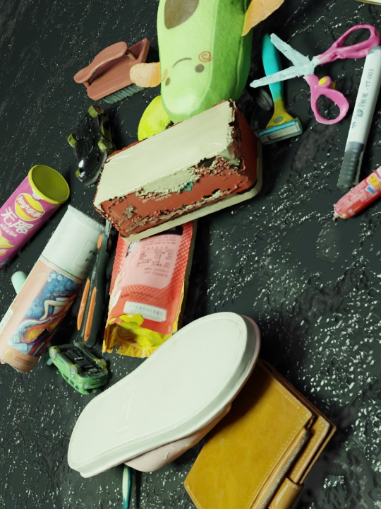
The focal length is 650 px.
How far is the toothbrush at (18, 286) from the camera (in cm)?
93.2
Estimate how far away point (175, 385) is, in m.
0.577
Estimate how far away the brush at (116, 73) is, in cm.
93.5
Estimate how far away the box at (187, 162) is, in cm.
66.0
